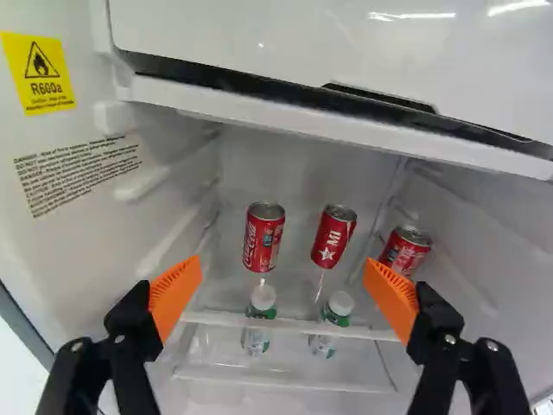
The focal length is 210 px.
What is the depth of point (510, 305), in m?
0.221
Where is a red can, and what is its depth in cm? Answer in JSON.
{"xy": [339, 220], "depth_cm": 32.0}
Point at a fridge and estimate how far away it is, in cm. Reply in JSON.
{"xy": [199, 110], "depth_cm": 14.3}
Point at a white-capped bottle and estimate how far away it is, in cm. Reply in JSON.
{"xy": [337, 309], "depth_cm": 34.5}
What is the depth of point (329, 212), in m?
0.335
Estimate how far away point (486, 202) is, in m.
0.261
